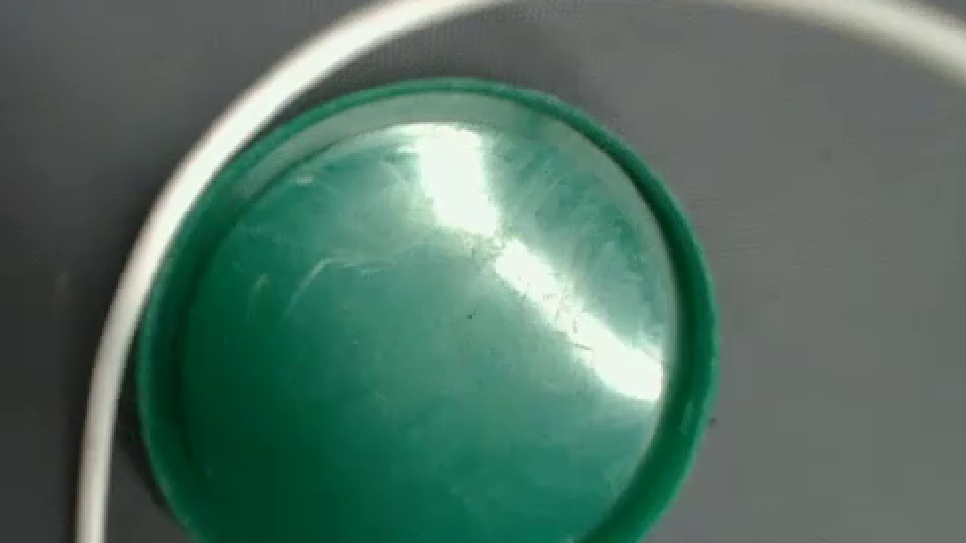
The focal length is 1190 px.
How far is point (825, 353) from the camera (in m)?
0.196
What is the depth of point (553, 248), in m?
0.185
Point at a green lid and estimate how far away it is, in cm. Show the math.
Position in the image: (425, 339)
Edge pixels: (136, 338), (719, 351)
Apparent size = sqrt((719 - 136)^2 + (351 - 338)^2) = 583 px
Actual size ≈ 9.2 cm
Distance = focal length * actual size / apparent size = 1190 * 9.2 / 583 = 18.8 cm
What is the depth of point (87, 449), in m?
0.187
